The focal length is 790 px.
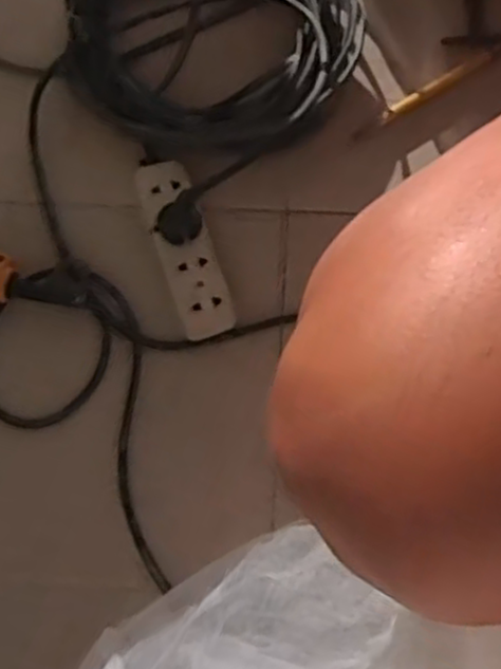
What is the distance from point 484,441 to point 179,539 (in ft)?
1.42

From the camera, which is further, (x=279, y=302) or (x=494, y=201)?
(x=279, y=302)

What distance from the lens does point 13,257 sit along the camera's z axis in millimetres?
657

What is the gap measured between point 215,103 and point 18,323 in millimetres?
238

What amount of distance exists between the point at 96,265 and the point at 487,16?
1.285 feet

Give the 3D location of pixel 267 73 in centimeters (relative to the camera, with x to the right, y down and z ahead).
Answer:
(1.4, -21.4, 62.8)

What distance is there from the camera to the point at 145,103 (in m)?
0.61

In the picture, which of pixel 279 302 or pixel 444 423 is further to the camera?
pixel 279 302

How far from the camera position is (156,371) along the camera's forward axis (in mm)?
634

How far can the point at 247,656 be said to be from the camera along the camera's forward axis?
0.35 metres

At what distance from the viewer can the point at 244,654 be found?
0.35 meters

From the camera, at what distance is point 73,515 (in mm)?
639

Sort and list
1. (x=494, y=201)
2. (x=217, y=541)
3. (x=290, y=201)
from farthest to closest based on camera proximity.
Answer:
(x=290, y=201) → (x=217, y=541) → (x=494, y=201)

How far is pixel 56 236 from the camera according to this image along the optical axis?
64.8 centimetres

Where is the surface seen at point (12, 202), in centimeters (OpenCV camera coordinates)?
(-19.8, -11.2, 66.5)

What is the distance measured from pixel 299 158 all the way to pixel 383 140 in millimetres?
72

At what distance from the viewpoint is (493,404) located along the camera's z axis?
0.20m

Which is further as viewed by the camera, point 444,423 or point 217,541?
point 217,541

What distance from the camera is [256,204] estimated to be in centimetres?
64.8

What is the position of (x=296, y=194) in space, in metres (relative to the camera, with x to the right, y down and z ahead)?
(0.039, -0.117, 0.647)

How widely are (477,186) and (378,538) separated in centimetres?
11.1

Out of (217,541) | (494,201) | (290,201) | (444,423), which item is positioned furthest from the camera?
(290,201)

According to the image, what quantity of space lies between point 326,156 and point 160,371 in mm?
222
